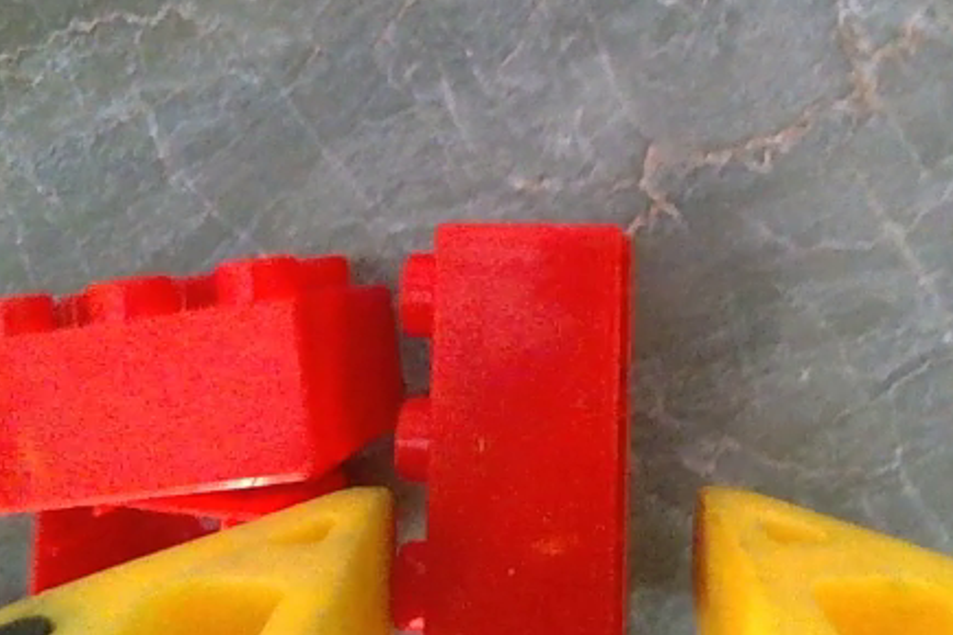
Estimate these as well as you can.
Break down the path from the hand to the red brick @ (524, 434) into its three gripper-frame parts. (Unit: millimetres) Count right and down and forward as positive.
-2, -14, -1

